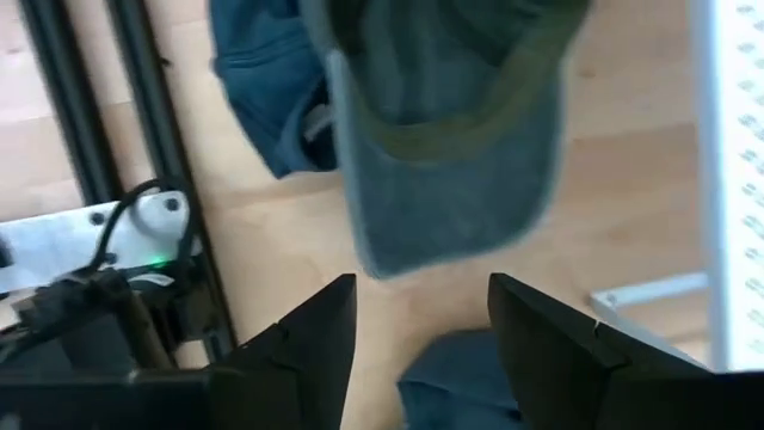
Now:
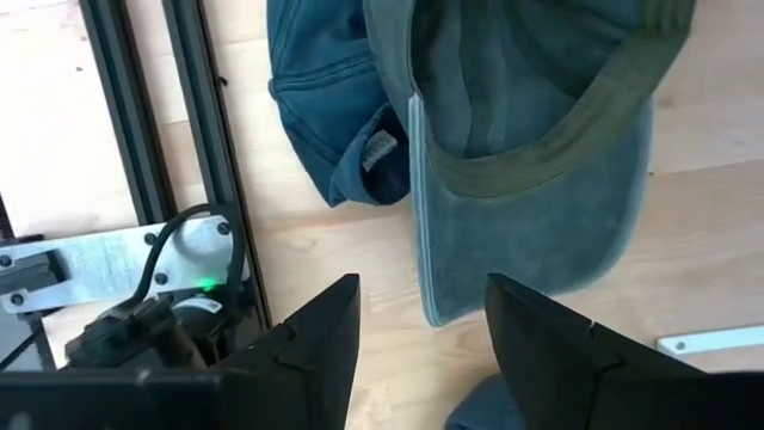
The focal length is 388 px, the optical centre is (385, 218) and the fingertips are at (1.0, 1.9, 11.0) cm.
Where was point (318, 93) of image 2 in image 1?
[260, 70]
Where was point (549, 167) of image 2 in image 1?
[477, 130]
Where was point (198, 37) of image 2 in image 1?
[139, 19]
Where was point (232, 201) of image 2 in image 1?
[181, 177]
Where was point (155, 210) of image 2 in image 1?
[101, 190]
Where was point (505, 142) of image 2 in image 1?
[436, 109]
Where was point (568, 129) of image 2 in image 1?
[494, 96]
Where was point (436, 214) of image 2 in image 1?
[373, 177]
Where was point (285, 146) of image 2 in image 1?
[231, 123]
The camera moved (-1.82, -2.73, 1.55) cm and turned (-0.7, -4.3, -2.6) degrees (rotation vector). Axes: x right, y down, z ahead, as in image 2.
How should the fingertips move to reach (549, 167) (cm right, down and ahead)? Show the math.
Match in image 1: (477, 130)
Lens distortion: small
Without the rotation = (477, 130) rotated by (0.7, 4.3, 2.6) degrees = (513, 128)
Parallax in y = 128 - 167 = -39 px
Pixels from centre = 128 - 218 = -90 px
Depth = (focal length * move down - pixels from centre * move ahead) / parallax = (388 * (-2.73) - (-90) * 1.55) / (-39) = (-1059.24 - (-139.5)) / (-39) = -919.74 / (-39) = 23.6 cm
Right of the camera = (x - centre x) * depth / focal length = (549 - 385) * 23.6 / 388 = 10.0 cm
Down from the camera = (y - centre y) * depth / focal length = (167 - 218) * 23.6 / 388 = -3.1 cm
Offset = (right, down, depth) - fingertips = (10.0, -3.1, 23.6) - (1.0, 1.9, 11.0) = (9.0, -5.0, 12.6) cm
Between the fingers? no
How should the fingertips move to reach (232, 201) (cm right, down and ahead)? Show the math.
Match in image 1: (181, 177)
Lens distortion: small
Without the rotation = (181, 177) rotated by (0.7, 4.3, 2.6) degrees = (219, 165)
Parallax in y = 165 - 201 = -36 px
Pixels from centre = 165 - 218 = -53 px
Depth = (focal length * move down - pixels from centre * move ahead) / parallax = (388 * (-2.73) - (-53) * 1.55) / (-36) = (-1059.24 - (-82.15)) / (-36) = -977.09 / (-36) = 27.1 cm
Right of the camera = (x - centre x) * depth / focal length = (232 - 385) * 27.1 / 388 = -10.7 cm
Down from the camera = (y - centre y) * depth / focal length = (201 - 218) * 27.1 / 388 = -1.2 cm
Offset = (right, down, depth) - fingertips = (-10.7, -1.2, 27.1) - (1.0, 1.9, 11.0) = (-11.7, -3.1, 16.1) cm
Between the fingers? no
